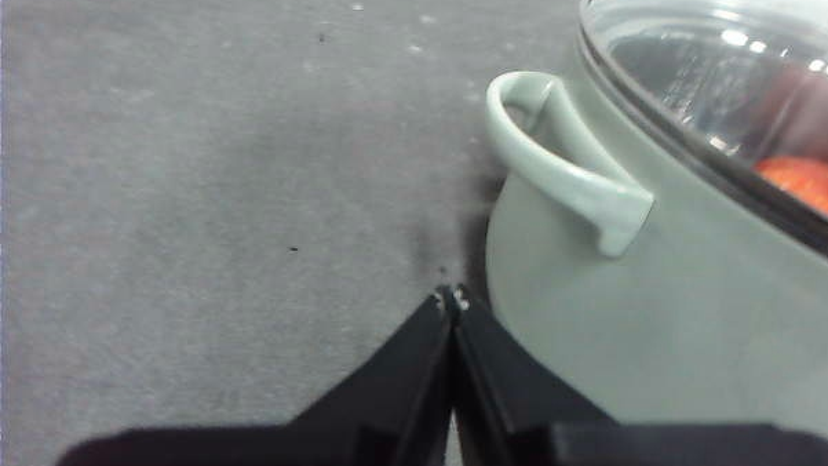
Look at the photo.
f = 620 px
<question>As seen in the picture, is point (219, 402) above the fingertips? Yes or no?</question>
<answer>No.</answer>
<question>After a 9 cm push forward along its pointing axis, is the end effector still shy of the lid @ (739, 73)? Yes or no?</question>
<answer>Yes.</answer>
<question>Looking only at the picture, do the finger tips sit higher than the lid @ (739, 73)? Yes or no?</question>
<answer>No.</answer>
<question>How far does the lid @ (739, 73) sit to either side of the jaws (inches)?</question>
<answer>5.7 in right to line up with the lid @ (739, 73).</answer>
